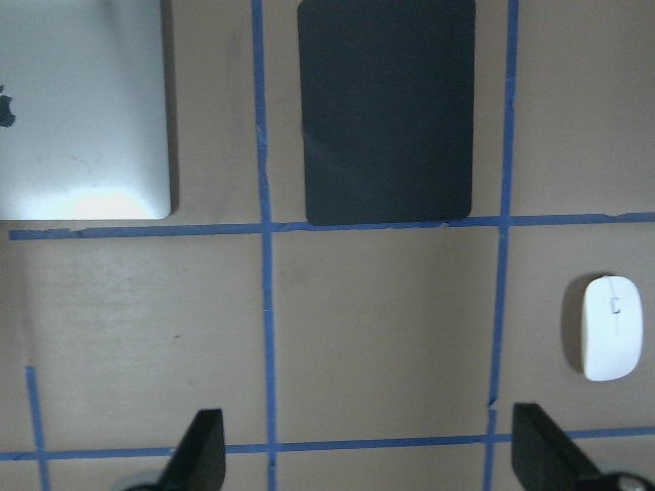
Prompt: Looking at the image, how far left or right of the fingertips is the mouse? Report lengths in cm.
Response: 27.2 to the right

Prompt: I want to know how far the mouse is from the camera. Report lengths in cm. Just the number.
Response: 47.8

